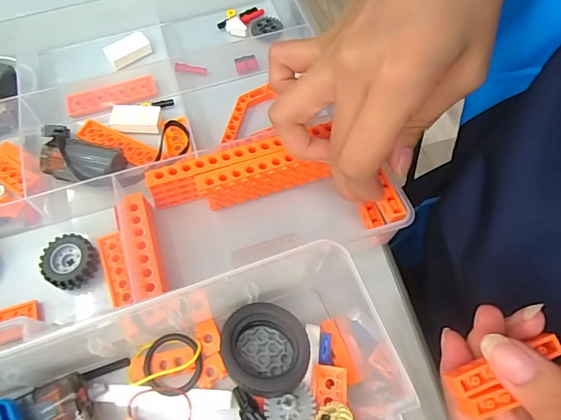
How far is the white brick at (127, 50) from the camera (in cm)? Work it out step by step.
Opposite edges: (107, 60), (149, 40)
Real size ≈ 3.5 cm
Apparent size = √((149 − 107)² + (60 − 40)²) = 47 px
Focal length ≈ 430 px
Depth = focal length × real size ÷ apparent size = 430 × 3.5 ÷ 47 = 32.0 cm
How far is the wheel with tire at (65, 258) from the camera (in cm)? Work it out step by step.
Opposite edges: (39, 262), (99, 262)
Real size ≈ 3.5 cm
Apparent size = 99 − 39 = 60 px
Depth = focal length × real size ÷ apparent size = 430 × 3.5 ÷ 60 = 25.1 cm
